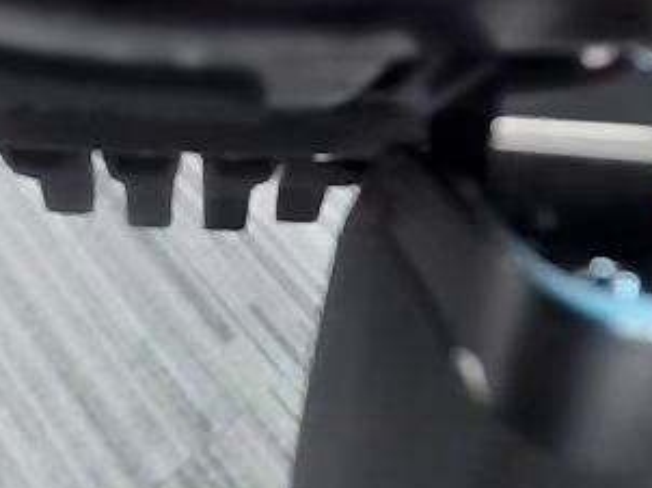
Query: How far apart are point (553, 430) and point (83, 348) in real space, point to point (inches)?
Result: 21.1
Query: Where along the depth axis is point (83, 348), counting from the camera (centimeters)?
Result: 52.4
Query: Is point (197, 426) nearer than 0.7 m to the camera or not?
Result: Yes
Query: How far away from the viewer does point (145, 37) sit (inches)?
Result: 1.8
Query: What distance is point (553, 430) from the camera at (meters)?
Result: 0.042
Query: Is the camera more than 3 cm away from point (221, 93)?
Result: Yes
